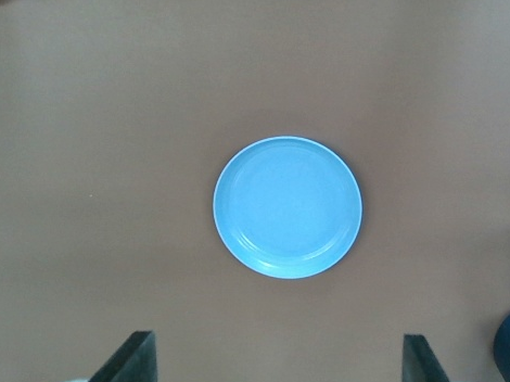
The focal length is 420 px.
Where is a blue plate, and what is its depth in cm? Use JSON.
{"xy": [288, 198], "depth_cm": 57.4}
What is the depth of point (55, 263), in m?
0.62
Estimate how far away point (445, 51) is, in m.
0.52
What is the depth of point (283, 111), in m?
0.55
